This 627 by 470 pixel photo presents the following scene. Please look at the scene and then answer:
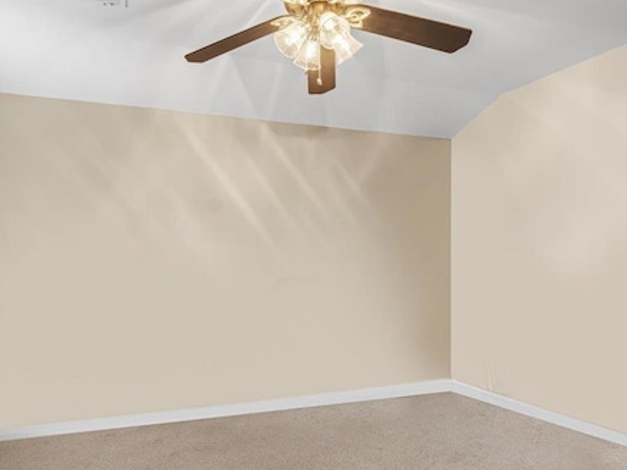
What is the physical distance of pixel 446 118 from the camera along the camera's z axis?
404 centimetres

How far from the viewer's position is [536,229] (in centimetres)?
363

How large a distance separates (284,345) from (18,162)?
2.26m

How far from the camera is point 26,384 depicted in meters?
2.85

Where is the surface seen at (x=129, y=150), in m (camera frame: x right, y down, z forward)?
(-1.27, -0.58, 3.19)

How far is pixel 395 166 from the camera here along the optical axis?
4130 millimetres

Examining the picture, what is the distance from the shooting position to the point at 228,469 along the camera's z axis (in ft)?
8.41

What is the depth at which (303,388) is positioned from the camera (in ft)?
12.1

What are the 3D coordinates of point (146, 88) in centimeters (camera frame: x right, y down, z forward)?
(-110, -95, 306)

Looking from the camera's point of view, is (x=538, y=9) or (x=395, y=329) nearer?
(x=538, y=9)

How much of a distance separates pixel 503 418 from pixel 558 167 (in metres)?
1.77

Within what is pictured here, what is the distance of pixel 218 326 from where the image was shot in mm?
3439

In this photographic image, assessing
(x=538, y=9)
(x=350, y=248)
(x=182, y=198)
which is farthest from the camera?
(x=350, y=248)

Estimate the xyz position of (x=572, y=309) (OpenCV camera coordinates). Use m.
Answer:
(1.70, 0.50, 3.39)

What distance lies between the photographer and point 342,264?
3910 mm

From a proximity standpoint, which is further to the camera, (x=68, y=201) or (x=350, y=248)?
(x=350, y=248)

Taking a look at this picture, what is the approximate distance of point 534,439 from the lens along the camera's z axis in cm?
314

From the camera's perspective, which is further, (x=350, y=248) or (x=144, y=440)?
(x=350, y=248)

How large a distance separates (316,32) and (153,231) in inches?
76.8

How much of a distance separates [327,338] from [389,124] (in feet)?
5.83

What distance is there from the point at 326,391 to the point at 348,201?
60.0 inches

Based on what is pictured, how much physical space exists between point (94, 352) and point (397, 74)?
2.77m

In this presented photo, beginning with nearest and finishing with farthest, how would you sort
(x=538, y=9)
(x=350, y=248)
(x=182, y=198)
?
(x=538, y=9) < (x=182, y=198) < (x=350, y=248)
